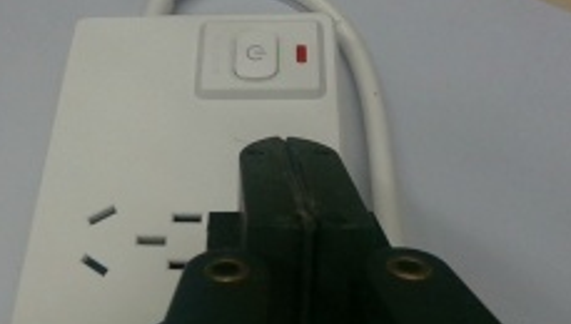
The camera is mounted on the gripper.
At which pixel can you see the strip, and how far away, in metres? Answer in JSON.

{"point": [130, 138], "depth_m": 0.154}

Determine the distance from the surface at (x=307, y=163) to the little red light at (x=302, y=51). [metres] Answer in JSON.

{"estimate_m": 0.079}

